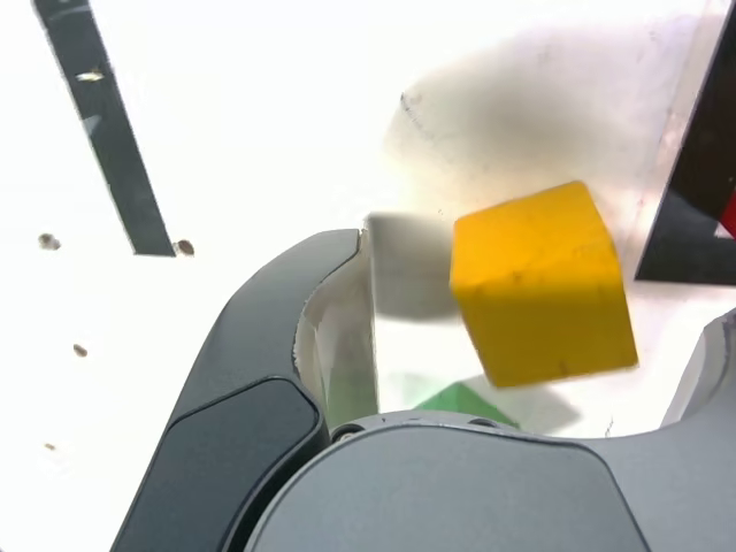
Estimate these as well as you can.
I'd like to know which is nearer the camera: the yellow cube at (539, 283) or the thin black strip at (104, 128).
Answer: the yellow cube
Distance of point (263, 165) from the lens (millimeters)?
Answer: 150 mm
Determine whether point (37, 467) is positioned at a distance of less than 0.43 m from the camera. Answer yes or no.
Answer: yes
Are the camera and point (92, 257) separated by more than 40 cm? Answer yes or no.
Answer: no
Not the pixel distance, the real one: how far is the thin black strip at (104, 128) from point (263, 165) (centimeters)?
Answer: 5.8 cm
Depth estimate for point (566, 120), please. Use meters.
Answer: 0.125 m
